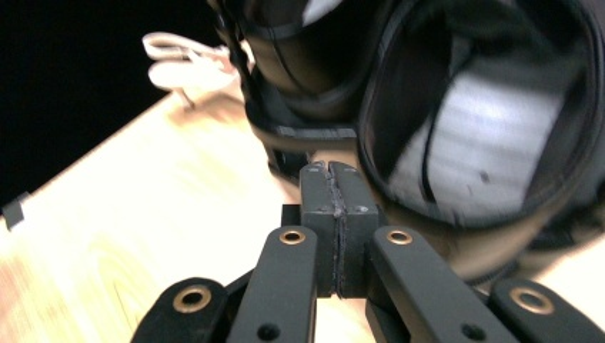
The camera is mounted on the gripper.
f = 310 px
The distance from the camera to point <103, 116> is 102.7 cm.
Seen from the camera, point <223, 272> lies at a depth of 30.0 cm.
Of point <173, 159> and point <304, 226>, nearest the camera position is point <304, 226>.
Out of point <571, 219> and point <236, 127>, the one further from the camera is point <236, 127>.
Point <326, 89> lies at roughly 20.9 cm from the camera.
